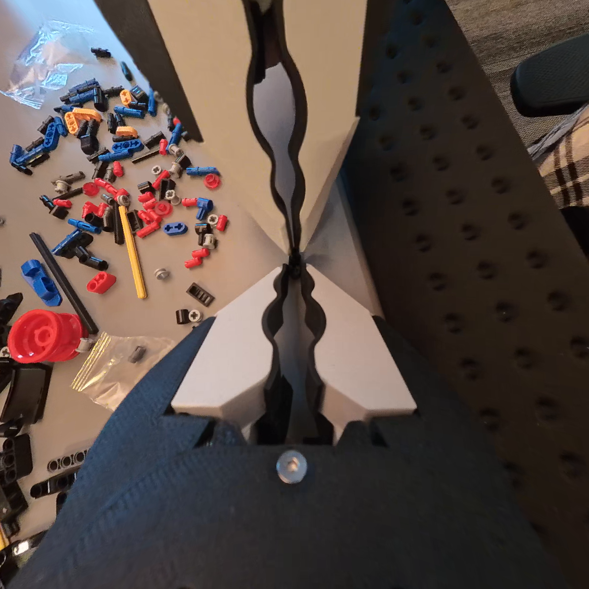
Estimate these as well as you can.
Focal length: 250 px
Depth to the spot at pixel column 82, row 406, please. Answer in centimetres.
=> Roughly 15.0 centimetres from the viewpoint.
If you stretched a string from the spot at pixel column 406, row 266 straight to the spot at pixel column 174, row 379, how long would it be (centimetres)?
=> About 11.7 centimetres.
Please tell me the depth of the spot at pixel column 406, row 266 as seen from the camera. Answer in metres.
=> The depth is 0.129 metres.
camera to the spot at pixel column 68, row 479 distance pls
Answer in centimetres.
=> I'd say 13.4 centimetres.
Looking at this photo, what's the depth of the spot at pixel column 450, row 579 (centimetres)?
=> Estimated at 3.7 centimetres.
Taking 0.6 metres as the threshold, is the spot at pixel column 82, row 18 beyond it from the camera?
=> no
